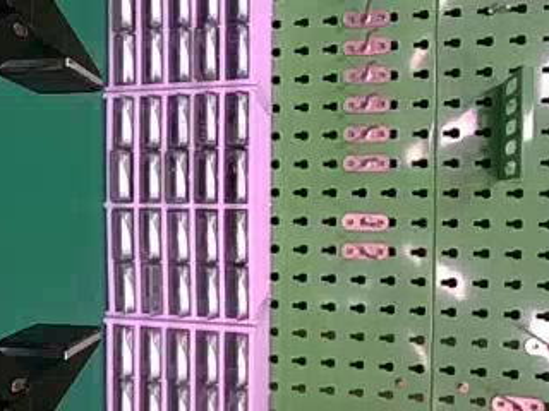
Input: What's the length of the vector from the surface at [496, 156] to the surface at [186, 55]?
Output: 50.3 cm
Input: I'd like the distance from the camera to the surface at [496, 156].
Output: 59.3 cm
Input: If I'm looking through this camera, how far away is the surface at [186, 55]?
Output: 51.7 cm
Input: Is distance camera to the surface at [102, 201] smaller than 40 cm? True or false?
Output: false
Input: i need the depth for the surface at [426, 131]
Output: 62.2 cm
